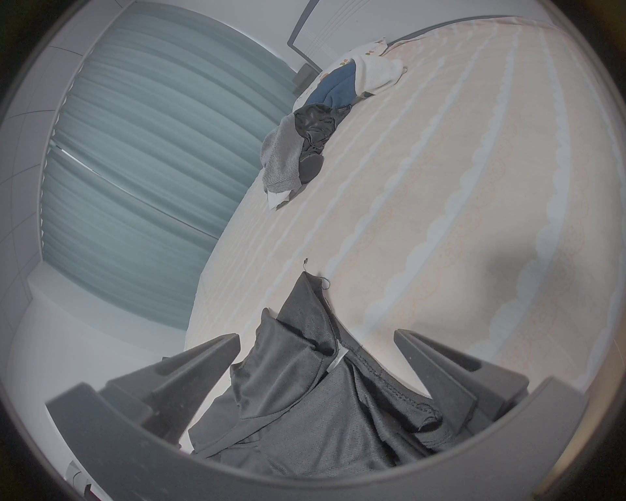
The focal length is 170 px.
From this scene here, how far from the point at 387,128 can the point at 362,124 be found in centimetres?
8.9

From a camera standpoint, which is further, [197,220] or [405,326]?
[197,220]

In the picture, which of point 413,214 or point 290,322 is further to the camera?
point 290,322

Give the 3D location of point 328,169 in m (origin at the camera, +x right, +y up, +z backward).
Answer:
(0.030, 0.155, -0.302)

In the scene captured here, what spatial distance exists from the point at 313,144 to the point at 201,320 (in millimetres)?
798

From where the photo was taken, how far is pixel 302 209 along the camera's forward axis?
0.305 m

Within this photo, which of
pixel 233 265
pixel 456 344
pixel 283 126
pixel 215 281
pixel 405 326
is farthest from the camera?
pixel 215 281

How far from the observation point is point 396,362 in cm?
9.8

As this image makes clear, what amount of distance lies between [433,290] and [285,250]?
0.228 meters

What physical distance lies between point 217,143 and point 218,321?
1.399m

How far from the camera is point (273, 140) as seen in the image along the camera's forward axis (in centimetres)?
35.3

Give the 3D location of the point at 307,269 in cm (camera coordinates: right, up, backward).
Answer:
(-0.6, -2.4, -22.1)

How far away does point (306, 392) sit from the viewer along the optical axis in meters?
0.124

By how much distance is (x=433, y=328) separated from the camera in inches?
3.58

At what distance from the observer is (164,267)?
1.441 meters

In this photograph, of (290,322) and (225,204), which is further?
(225,204)

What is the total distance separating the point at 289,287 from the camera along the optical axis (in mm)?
233

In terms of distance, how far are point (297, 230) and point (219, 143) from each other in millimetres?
1417

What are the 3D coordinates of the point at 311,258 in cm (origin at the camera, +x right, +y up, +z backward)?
(-0.1, -1.1, -22.4)

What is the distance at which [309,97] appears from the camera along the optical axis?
37.3 cm

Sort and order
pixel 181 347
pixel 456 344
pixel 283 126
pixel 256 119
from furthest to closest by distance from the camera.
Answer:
pixel 181 347 > pixel 256 119 > pixel 283 126 > pixel 456 344

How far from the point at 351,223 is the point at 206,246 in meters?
1.735

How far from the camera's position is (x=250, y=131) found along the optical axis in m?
1.185
